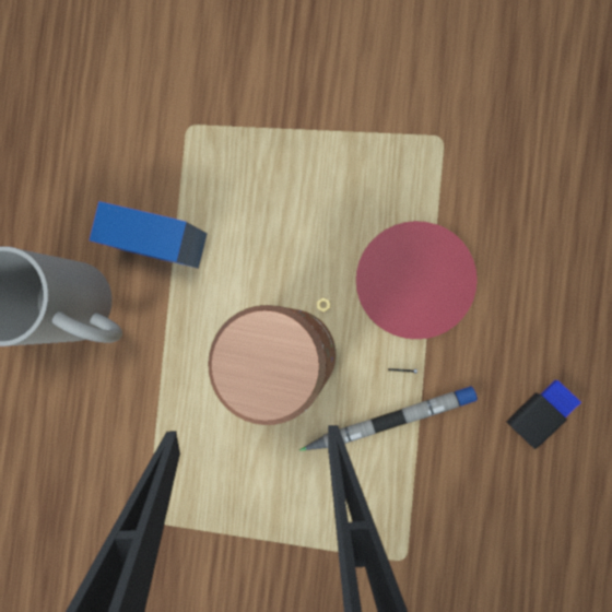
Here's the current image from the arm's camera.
the marker at x=400, y=416 depth ... 376 mm
the mug at x=61, y=301 distance from viewpoint ... 352 mm
closest to lens, the surface at x=90, y=390 or the plug at x=543, y=414 ... The plug at x=543, y=414
real distance the bolt at x=404, y=371 to the mug at x=61, y=301 ... 267 mm
